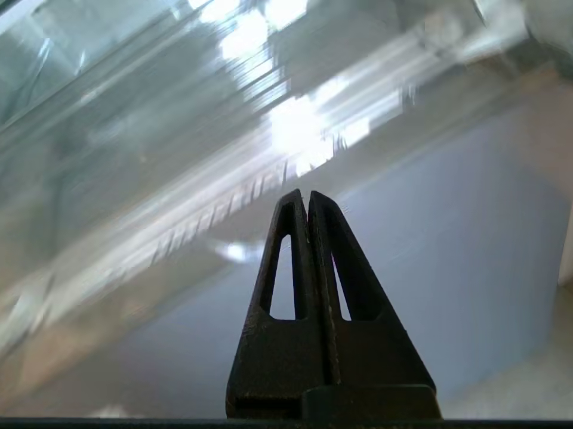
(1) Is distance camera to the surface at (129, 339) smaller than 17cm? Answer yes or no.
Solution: No.
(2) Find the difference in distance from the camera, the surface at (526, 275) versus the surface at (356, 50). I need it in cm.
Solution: 20.4
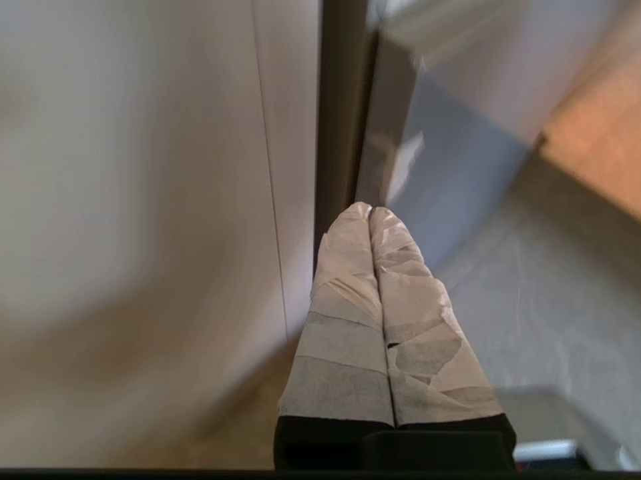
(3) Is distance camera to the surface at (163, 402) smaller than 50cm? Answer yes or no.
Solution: No.
